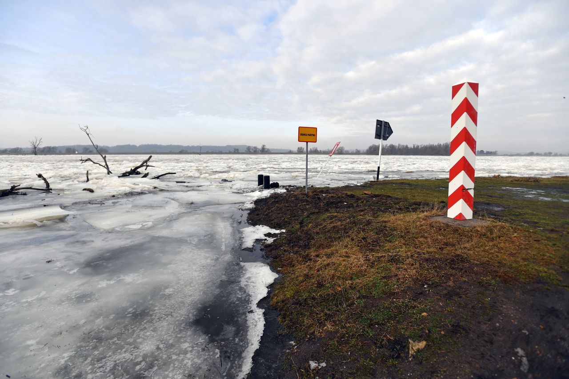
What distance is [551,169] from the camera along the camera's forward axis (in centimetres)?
261

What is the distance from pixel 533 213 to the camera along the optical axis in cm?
502

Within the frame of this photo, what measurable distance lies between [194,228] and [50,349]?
4.64 metres

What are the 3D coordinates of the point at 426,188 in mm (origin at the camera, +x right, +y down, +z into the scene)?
(5858, -37, 11281)

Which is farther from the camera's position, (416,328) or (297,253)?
(297,253)

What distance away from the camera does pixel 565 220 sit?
2.29 meters

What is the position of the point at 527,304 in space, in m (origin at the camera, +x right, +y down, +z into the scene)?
(2.05, 0.97, 2.30)

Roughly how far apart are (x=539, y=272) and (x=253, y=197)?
10.2m

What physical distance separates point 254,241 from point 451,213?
3947mm

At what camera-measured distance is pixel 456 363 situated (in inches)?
80.0

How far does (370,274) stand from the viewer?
361cm

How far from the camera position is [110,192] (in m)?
13.6

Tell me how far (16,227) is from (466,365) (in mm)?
10213

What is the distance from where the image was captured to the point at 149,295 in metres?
3.92

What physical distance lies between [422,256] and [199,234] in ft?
16.6

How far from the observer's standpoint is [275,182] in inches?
572

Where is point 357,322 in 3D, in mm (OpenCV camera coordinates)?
(732, 1344, 2756)

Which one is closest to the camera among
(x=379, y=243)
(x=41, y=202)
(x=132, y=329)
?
(x=132, y=329)

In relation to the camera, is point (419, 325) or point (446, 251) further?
point (446, 251)

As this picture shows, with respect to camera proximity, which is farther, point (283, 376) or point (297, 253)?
point (297, 253)

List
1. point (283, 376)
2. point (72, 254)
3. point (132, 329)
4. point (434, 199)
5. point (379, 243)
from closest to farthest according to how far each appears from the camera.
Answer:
1. point (283, 376)
2. point (132, 329)
3. point (379, 243)
4. point (72, 254)
5. point (434, 199)

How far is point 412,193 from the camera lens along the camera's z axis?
388 inches

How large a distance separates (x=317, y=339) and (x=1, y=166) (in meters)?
48.2
